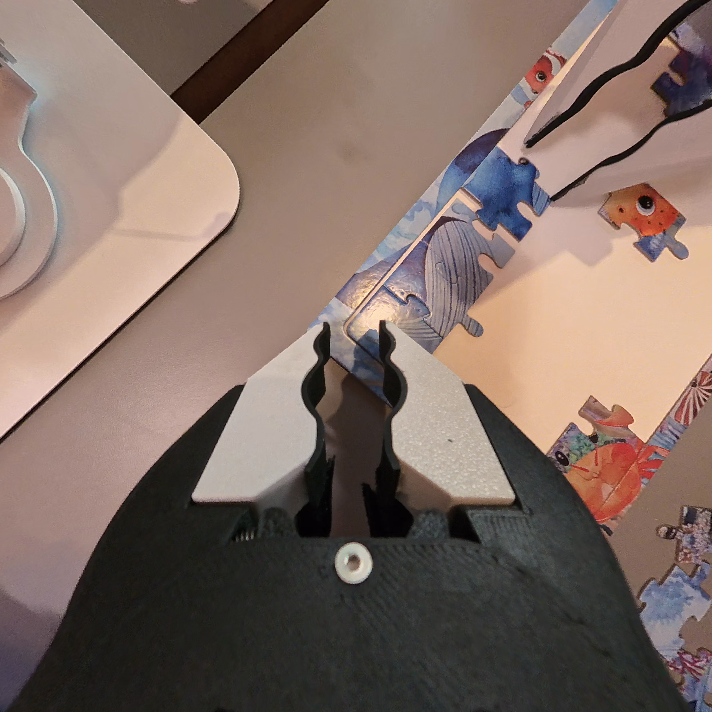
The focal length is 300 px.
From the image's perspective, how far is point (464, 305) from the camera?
0.173 m

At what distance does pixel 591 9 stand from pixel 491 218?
146mm

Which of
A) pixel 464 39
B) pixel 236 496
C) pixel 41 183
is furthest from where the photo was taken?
pixel 464 39

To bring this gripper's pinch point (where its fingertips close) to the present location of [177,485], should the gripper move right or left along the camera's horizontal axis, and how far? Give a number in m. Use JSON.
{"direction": "left", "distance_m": 0.039}

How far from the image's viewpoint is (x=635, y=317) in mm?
183

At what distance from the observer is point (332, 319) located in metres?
0.166

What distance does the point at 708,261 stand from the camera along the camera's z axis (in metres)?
0.188

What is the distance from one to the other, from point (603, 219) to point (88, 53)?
296 millimetres

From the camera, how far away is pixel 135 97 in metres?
0.153

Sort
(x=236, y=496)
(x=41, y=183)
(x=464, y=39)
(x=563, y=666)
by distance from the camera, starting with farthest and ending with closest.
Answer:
(x=464, y=39), (x=41, y=183), (x=236, y=496), (x=563, y=666)

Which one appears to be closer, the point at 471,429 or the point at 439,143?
the point at 471,429

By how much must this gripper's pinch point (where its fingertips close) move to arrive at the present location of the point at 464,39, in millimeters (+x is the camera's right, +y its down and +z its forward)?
(63, -170, 23)

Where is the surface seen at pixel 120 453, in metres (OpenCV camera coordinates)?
(-0.121, 0.050, 0.154)

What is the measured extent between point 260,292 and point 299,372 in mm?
81

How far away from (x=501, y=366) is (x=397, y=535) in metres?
0.113

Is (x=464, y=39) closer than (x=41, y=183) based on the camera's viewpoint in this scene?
No

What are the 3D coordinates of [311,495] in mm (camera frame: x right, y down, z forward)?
(-11, 35, 74)

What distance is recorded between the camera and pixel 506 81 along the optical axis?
0.580 feet

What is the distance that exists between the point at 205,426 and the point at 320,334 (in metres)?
0.056

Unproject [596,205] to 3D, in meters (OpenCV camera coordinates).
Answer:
(0.146, -0.091, 0.181)

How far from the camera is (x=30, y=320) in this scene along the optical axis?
14.7cm

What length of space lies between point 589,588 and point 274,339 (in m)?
0.148

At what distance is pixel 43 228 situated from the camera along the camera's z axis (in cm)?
14.4

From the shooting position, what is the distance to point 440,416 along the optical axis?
8.2 cm

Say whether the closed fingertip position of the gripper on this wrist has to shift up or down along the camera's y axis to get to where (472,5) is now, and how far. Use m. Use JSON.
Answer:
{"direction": "up", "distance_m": 0.190}

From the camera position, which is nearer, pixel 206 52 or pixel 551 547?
pixel 551 547

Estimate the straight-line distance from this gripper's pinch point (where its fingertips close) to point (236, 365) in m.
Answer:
0.068
